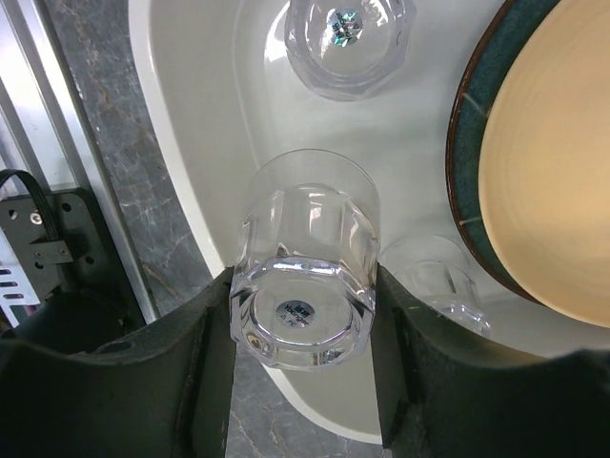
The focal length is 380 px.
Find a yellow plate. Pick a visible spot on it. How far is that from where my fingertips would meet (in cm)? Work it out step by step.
Where the fingertips would meet: pixel (304, 278), depth ≈ 14.9 cm
Yellow plate: pixel (545, 153), depth ≈ 19.8 cm
Ahead = object depth − fingertip depth = 19.8 − 14.9 = 4.9 cm
Right of the fingertips ≈ 12.8 cm
Down from the fingertips ≈ -6.0 cm
Distance = √(ahead² + right² + down²) = √(4.9² + 12.8² + (-6.0)²) = 15.0 cm
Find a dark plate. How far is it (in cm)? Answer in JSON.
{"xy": [518, 18], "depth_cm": 16.2}
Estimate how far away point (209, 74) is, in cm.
17.1
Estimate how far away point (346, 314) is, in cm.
11.8
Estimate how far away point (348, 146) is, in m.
0.220
